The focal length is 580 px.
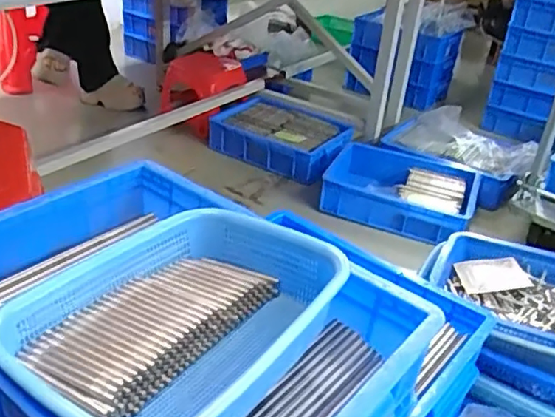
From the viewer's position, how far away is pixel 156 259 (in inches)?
22.96

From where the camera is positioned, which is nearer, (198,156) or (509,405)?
(509,405)

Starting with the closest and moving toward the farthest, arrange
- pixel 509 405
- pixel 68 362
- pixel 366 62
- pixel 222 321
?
pixel 68 362, pixel 222 321, pixel 509 405, pixel 366 62

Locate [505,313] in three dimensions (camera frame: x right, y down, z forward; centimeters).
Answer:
(37.1, 17.0, 96.2)

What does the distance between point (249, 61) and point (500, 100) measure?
93.5 cm

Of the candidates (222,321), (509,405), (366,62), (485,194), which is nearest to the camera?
(222,321)

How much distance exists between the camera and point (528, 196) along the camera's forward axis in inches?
57.50

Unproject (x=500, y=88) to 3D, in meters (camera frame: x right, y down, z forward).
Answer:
(0.811, -0.438, 2.154)

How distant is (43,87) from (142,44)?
728 millimetres

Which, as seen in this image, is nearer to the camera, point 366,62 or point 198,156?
point 198,156

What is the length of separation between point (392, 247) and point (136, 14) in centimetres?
164.6

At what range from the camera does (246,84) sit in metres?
2.024

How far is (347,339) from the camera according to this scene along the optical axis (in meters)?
0.553

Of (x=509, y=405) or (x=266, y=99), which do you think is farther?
(x=266, y=99)

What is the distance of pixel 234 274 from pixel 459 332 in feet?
1.356

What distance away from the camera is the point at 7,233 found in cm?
58.2

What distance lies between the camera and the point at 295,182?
1777mm

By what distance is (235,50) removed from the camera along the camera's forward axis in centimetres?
218.4

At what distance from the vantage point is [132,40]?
261.4cm

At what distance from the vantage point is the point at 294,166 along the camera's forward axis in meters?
1.764

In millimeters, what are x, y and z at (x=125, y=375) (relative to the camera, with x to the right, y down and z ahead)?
(-118, 129, 448)

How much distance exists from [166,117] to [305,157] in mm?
437

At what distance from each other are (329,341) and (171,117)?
129.4cm
